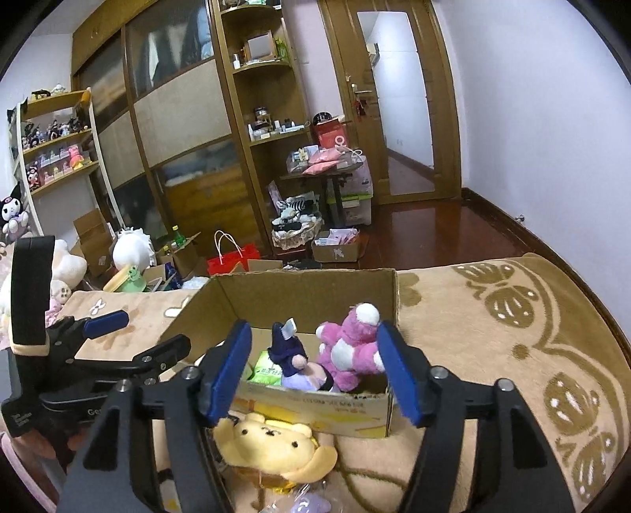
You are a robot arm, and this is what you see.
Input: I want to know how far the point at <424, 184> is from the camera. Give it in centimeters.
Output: I'd estimate 182.3 cm.
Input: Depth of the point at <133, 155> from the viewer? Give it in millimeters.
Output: Approximately 1163 mm.
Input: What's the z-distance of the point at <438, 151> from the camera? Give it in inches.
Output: Approximately 63.3 in.
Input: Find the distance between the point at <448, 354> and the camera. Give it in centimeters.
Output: Close to 24.6 cm.
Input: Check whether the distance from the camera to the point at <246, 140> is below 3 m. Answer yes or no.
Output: yes
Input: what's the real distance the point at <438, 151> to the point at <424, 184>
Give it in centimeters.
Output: That's roughly 31.5 cm.
